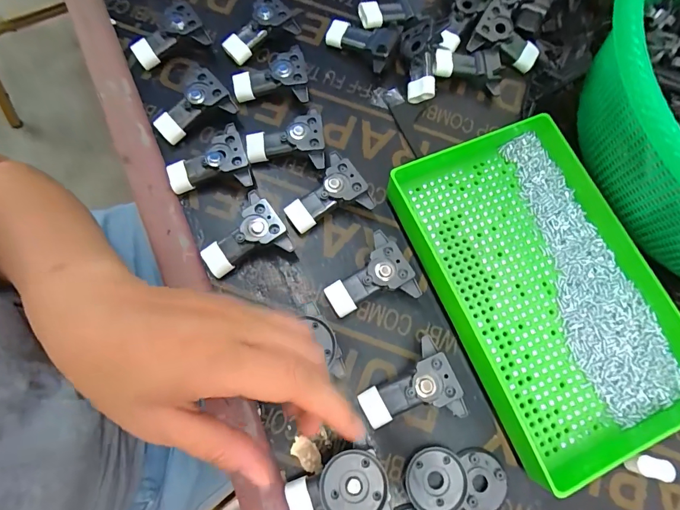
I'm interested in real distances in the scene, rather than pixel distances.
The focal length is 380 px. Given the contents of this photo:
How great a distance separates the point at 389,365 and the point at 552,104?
0.28 m

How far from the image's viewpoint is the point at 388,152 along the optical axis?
34.1cm

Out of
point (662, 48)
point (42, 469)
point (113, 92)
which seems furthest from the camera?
point (113, 92)

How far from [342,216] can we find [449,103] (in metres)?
0.16

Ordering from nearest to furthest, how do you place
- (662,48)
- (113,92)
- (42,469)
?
(42,469) < (662,48) < (113,92)

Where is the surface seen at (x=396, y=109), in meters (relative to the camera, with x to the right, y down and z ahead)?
(0.053, -0.136, 0.355)

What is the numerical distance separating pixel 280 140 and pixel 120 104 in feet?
0.48

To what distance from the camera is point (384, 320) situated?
0.30m

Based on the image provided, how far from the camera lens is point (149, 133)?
32.3 cm

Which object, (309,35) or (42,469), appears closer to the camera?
(42,469)

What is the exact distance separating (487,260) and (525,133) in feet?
0.39

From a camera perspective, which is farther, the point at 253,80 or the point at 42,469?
the point at 253,80

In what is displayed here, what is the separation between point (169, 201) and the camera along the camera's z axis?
0.999 feet

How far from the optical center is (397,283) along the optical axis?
0.929 feet

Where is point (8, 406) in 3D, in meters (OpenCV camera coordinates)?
(-0.193, 0.088, 0.221)

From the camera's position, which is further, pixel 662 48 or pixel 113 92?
pixel 113 92

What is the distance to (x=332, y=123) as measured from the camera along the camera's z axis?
34.4 cm

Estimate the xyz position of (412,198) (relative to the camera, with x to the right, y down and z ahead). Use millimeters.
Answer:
(61, -47, 317)

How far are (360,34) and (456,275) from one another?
24.7 centimetres

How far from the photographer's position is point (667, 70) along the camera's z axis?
0.29 meters

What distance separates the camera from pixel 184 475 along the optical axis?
38.7cm

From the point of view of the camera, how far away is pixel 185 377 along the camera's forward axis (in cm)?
15.8

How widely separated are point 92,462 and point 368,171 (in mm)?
301
